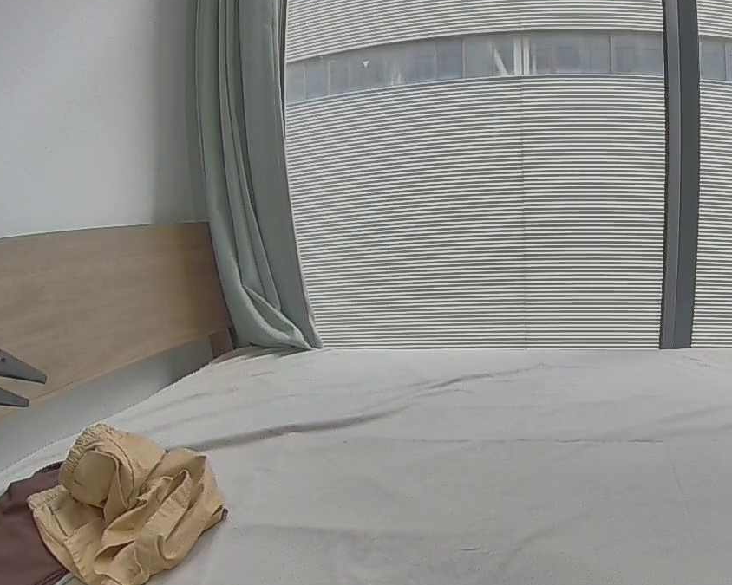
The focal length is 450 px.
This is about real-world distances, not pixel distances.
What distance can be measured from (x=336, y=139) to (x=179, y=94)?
629 millimetres

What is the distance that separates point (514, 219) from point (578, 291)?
328 mm

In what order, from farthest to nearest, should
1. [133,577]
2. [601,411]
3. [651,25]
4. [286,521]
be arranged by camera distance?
1. [651,25]
2. [601,411]
3. [286,521]
4. [133,577]

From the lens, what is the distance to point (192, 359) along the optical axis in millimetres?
1692

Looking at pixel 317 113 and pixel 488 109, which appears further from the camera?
pixel 317 113

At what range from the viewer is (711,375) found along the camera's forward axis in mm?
900

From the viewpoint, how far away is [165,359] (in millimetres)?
1564

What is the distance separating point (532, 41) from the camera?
54.56 inches

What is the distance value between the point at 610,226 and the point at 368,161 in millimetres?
858

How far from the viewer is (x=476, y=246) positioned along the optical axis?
1.505 m

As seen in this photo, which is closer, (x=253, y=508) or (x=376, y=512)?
(x=376, y=512)

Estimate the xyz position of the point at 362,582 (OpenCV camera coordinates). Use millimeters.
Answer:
(-23, 320, 452)

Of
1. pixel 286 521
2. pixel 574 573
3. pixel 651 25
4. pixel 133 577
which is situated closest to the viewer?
pixel 574 573

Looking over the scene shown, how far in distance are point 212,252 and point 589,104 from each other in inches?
55.52

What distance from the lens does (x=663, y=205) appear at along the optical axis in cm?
128.7

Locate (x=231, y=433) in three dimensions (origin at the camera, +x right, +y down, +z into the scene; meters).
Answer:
(-0.292, 0.281, 0.940)

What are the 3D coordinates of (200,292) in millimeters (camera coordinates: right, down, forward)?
(-589, -11, 1661)

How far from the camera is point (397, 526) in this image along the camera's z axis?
0.546 meters

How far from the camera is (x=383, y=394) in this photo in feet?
3.530

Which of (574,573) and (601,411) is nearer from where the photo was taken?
(574,573)

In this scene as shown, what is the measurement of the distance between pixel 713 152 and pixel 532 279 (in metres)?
0.736

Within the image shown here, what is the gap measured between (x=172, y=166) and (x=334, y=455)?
1318mm

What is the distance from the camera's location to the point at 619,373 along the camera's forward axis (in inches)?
39.97
